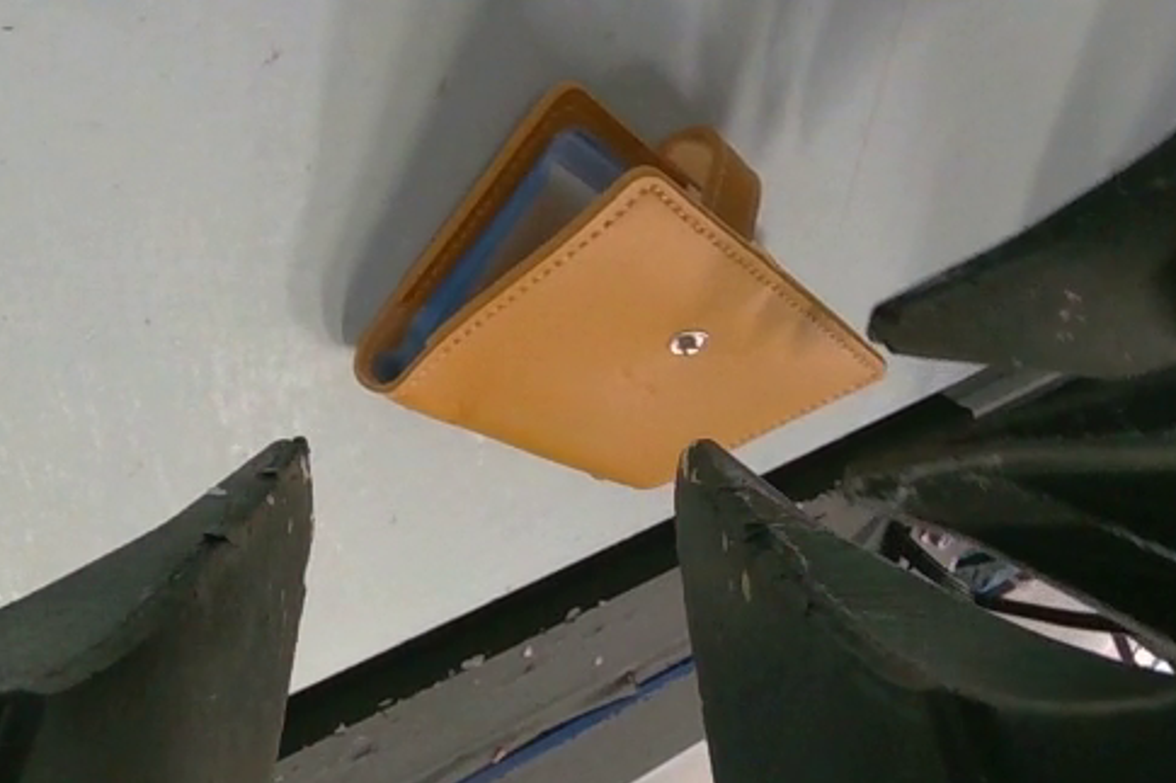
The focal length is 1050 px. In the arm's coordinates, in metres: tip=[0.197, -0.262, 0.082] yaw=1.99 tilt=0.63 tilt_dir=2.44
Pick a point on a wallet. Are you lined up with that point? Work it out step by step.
Wallet: pixel (597, 330)
Spot straight below the gripper: (281, 245)
Gap right in the picture ≈ 0.057 m
Gap up in the picture ≈ -0.027 m
Picture right, in the arm's axes = (cos(yaw), sin(yaw)) = (cos(1.99), sin(1.99)) = (-0.407, 0.913)
Picture up, in the arm's axes = (-sin(yaw), cos(yaw)) = (-0.913, -0.407)
Move = gap right * picture right + gap up * picture up = 0.057 * (-0.407, 0.913) + (-0.027) * (-0.913, -0.407) = (0.001, 0.063) m
New position = tip + move = (0.197, -0.262) + (0.001, 0.063) = (0.198, -0.199) m
Distance to move = sqrt(0.001^2 + 0.063^2) = 0.063 m
Lined up (within 0.02 m)? 0.063 >= 0.02, so no
